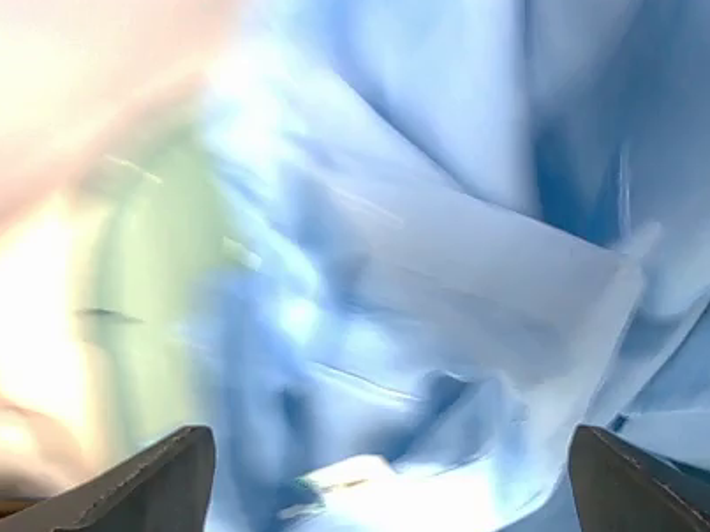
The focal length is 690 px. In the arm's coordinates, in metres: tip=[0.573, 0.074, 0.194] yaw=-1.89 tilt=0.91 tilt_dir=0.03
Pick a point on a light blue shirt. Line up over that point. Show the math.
Light blue shirt: pixel (531, 325)
Spot straight below the gripper: (508, 394)
Error right in the picture ≈ 0.009 m
Error up in the picture ≈ 0.025 m
Picture right, in the arm's axes = (cos(yaw), sin(yaw)) = (cos(-1.89), sin(-1.89)) = (-0.314, -0.949)
Picture up, in the arm's axes = (-sin(yaw), cos(yaw)) = (0.949, -0.314)
Move = error right * picture right + error up * picture up = 0.009 * (-0.314, -0.949) + 0.025 * (0.949, -0.314) = (0.021, -0.016) m
Target = tip + move = (0.573, 0.074) + (0.021, -0.016) = (0.594, 0.058) m
Length of the move = sqrt(0.021^2 + (-0.016)^2) = 0.026 m
Lined up before moving (within 0.02 m)? 0.026 >= 0.02, so no
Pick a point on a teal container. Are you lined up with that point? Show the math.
Teal container: pixel (152, 342)
Spot straight below the gripper: (508, 394)
Error right in the picture ≈ -0.192 m
Error up in the picture ≈ 0.018 m
Picture right, in the arm's axes = (cos(yaw), sin(yaw)) = (cos(-1.89), sin(-1.89)) = (-0.314, -0.949)
Picture up, in the arm's axes = (-sin(yaw), cos(yaw)) = (0.949, -0.314)
Move = error right * picture right + error up * picture up = -0.192 * (-0.314, -0.949) + 0.018 * (0.949, -0.314) = (0.077, 0.177) m
Target = tip + move = (0.573, 0.074) + (0.077, 0.177) = (0.650, 0.251) m
Length of the move = sqrt(0.077^2 + 0.177^2) = 0.193 m
Lined up (within 0.02 m)? 0.193 >= 0.02, so no
